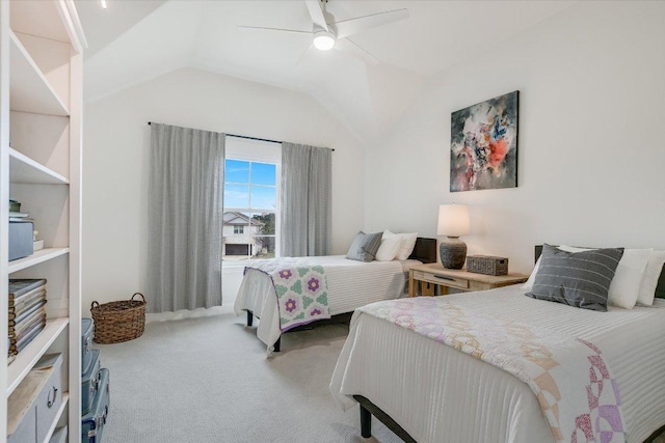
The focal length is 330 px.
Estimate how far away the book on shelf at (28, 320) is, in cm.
107.7
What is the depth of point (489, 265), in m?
2.803
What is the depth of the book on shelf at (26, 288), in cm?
110.9
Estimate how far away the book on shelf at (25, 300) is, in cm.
108.8
